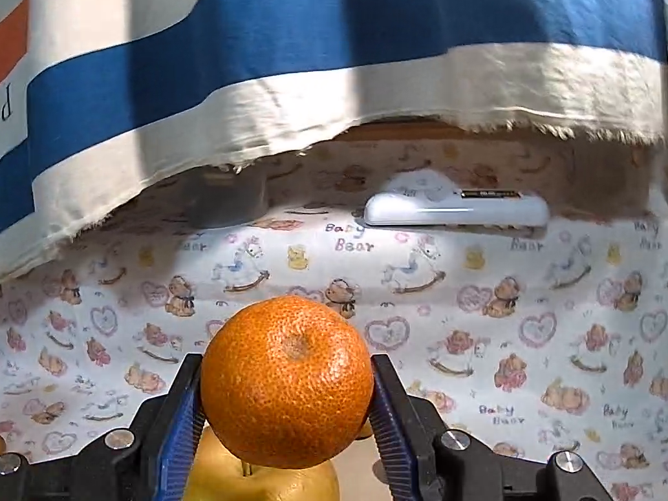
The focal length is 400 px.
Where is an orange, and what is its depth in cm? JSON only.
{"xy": [285, 373], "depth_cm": 9.5}
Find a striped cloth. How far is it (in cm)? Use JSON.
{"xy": [91, 12], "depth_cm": 20.8}
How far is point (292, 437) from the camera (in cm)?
9.3
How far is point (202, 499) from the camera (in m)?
0.153
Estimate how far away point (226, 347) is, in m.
0.103
